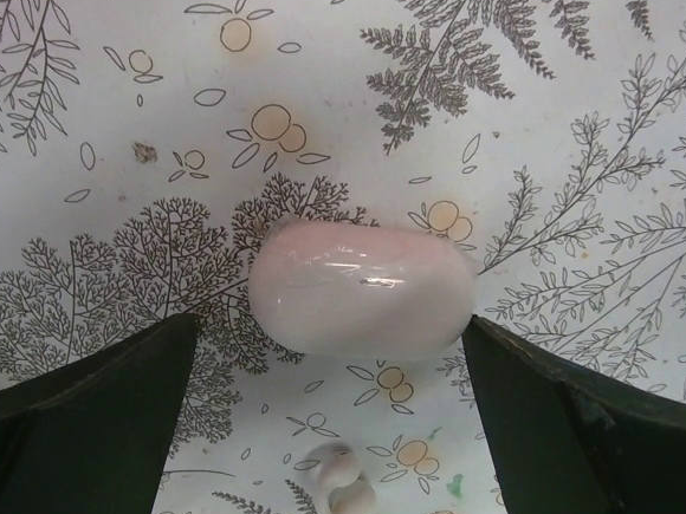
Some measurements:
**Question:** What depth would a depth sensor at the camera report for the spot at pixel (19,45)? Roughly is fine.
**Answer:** 12 cm

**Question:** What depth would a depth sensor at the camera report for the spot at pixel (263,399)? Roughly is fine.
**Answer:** 16 cm

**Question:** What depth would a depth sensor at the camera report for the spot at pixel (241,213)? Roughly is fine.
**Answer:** 14 cm

